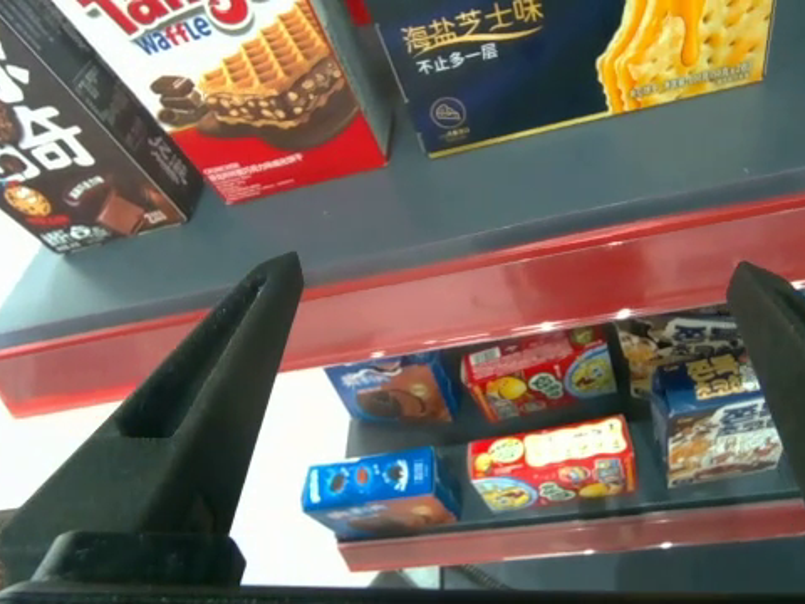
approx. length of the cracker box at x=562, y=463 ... 0.145 meters
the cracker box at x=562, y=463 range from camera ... 0.483 meters
